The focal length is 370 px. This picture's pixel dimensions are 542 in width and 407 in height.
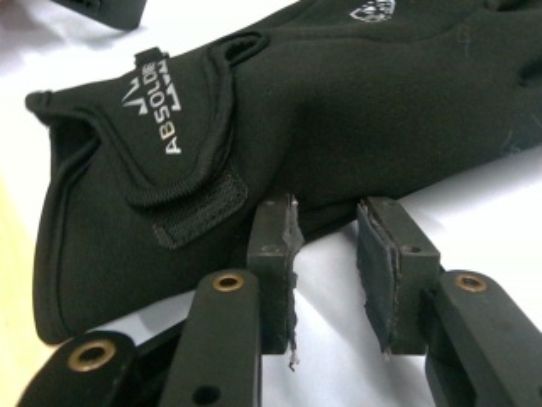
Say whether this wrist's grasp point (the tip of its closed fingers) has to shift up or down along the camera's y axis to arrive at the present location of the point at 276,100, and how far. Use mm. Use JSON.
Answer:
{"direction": "up", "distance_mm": 34}

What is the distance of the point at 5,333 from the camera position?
0.140 metres

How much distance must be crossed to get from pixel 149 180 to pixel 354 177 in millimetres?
60

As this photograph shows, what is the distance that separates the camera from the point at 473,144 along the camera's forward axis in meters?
0.108

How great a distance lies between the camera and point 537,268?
0.397 ft

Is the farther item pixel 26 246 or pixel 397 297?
pixel 26 246

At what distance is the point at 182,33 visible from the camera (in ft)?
0.606

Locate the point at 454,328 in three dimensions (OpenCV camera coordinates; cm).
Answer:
(3.2, 2.1, 6.1)

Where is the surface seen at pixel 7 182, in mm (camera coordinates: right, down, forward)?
(-114, -9, 166)

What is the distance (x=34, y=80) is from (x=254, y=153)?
0.149 m

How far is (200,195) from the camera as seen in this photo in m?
0.103

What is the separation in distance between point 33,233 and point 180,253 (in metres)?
0.085

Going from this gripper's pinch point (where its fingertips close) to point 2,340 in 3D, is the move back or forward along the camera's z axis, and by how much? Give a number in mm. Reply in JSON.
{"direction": "forward", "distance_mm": 28}

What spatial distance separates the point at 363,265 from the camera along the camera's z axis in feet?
0.326

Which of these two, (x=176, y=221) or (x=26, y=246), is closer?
(x=176, y=221)

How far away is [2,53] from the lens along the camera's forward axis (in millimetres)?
203

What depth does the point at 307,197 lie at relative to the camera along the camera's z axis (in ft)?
0.375

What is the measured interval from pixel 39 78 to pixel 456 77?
0.190 meters

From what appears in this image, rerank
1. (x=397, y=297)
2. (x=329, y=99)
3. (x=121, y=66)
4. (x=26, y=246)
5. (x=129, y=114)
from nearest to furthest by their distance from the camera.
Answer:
1. (x=397, y=297)
2. (x=329, y=99)
3. (x=129, y=114)
4. (x=26, y=246)
5. (x=121, y=66)

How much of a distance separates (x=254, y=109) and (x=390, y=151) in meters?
0.042

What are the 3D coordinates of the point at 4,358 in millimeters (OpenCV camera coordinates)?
(-95, 55, 137)

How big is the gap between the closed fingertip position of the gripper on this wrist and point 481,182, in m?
0.065

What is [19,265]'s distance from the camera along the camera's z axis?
15.2 cm

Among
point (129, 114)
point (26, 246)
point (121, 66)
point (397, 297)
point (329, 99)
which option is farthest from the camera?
point (121, 66)

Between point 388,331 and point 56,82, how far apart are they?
189 mm

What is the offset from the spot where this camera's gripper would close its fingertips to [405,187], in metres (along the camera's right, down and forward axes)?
(0.027, -0.012, 0.003)

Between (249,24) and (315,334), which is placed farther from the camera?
(249,24)
